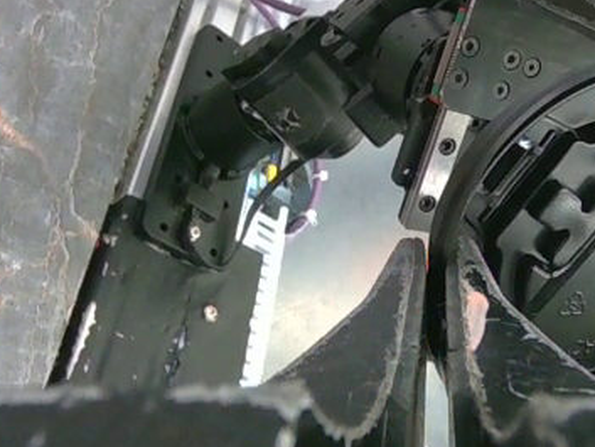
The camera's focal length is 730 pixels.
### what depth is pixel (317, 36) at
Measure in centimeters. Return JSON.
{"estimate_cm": 44.2}

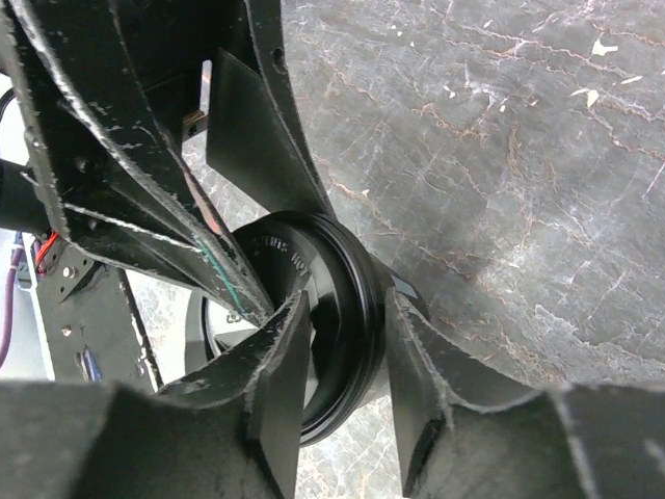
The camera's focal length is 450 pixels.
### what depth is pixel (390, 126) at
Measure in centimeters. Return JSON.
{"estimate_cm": 27.3}

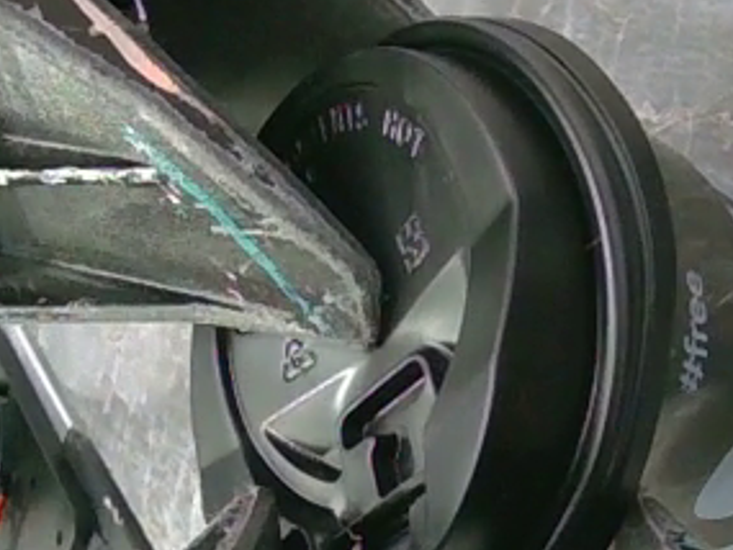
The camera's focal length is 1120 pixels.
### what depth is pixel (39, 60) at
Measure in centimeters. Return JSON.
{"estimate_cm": 15.5}

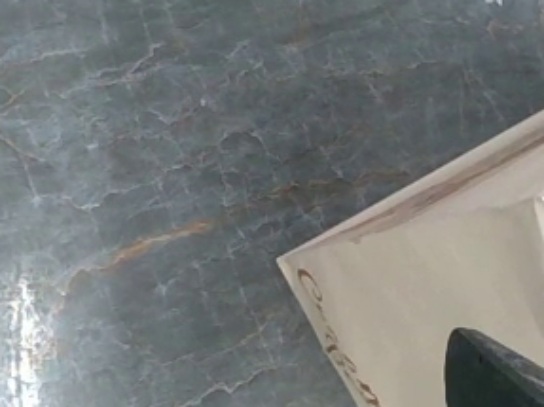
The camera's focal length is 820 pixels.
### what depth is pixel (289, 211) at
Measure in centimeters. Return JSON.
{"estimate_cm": 43.7}

